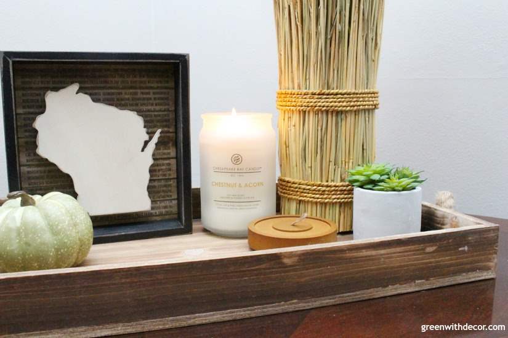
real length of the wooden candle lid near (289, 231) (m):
0.099
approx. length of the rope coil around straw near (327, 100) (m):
0.123
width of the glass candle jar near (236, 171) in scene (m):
0.090
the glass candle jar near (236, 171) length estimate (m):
0.148
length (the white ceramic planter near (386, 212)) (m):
0.078
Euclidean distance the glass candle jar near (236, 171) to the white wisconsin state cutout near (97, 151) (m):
0.167
